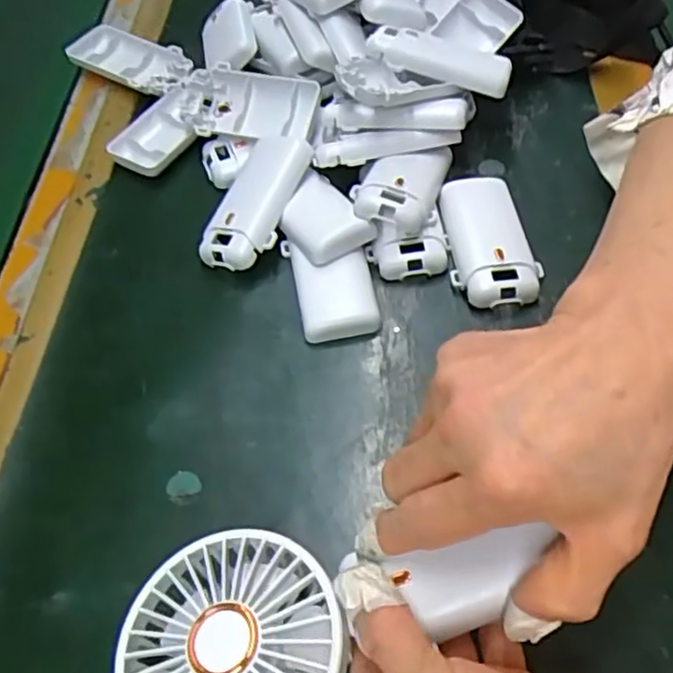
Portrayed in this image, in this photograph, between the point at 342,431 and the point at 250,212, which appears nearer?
the point at 342,431

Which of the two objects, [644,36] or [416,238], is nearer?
[416,238]

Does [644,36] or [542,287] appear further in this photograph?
[644,36]

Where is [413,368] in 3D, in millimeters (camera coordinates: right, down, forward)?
(41, 17, 358)

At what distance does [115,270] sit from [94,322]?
42mm

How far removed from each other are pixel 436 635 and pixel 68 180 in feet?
1.243

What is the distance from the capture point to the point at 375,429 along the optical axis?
342mm

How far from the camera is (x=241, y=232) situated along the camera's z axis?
0.393m

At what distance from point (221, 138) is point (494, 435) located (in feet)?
1.043

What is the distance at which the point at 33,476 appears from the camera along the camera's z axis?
1.113 ft

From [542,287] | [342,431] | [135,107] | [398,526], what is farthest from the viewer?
[135,107]

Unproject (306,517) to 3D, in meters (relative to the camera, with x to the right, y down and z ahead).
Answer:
(-0.014, 0.086, 0.319)

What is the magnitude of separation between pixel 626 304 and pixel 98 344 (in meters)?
0.282

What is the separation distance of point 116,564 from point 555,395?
218 millimetres

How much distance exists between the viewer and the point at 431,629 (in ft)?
0.808

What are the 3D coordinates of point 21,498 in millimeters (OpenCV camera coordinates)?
(-155, 80, 333)

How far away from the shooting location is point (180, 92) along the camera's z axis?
0.492 metres

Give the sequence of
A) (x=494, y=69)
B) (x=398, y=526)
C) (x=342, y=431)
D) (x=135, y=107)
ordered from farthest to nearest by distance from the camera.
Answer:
(x=135, y=107) > (x=494, y=69) > (x=342, y=431) > (x=398, y=526)

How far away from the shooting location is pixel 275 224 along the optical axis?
404 millimetres

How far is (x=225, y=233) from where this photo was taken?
0.400 m

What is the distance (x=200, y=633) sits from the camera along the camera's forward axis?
25.1 centimetres

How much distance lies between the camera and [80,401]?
363mm

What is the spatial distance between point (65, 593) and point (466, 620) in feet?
0.597
